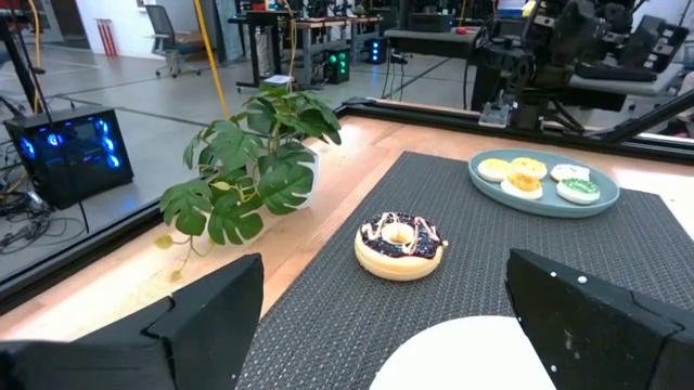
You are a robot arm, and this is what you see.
**Tell me how wide the chocolate-iced donut seen at (400, 246) is. Use cm. Reply in plain English.**
The physical width of the chocolate-iced donut seen at (400, 246) comes out to 8.1 cm.

**Where along the depth axis is the chocolate-iced donut seen at (400, 246), counting from the camera? Use cm. Reply in plain English.**
From the viewpoint of this photo, the chocolate-iced donut seen at (400, 246) is 31.7 cm away.

**Can you tell how far the potted green plant seen at (255, 163) is from the camera? Use cm. Reply in plain English.**
The potted green plant seen at (255, 163) is at a depth of 34.9 cm.

